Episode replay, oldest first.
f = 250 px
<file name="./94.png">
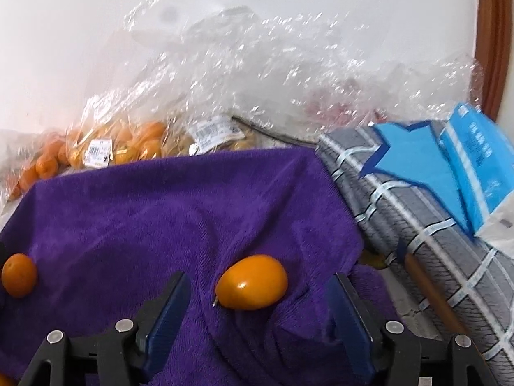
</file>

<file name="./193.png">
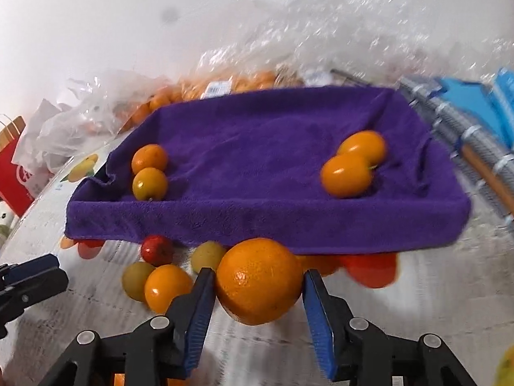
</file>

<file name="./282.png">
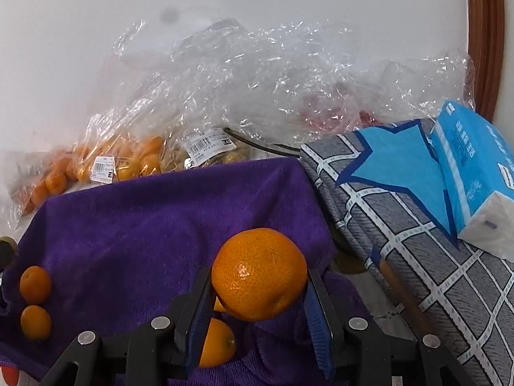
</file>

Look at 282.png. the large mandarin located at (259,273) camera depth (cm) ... 9.6
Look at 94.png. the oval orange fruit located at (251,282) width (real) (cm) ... 3.0
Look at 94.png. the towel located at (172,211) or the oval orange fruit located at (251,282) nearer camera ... oval orange fruit
